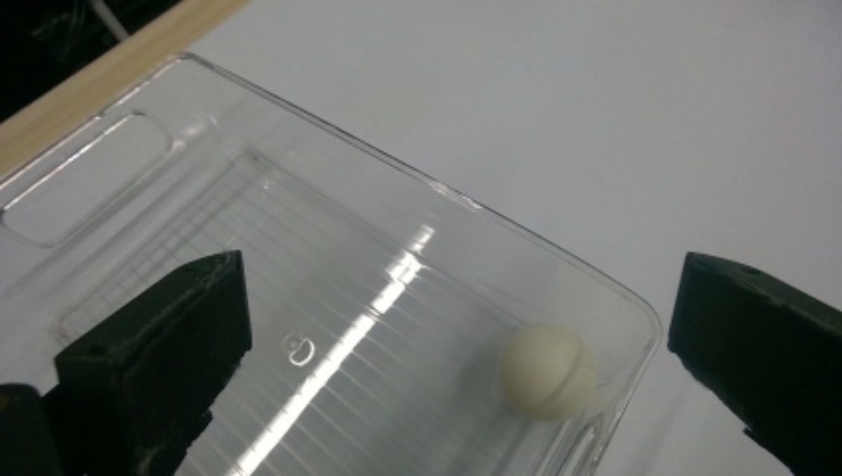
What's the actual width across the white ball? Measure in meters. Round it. 0.04
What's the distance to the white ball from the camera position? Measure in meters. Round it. 0.17
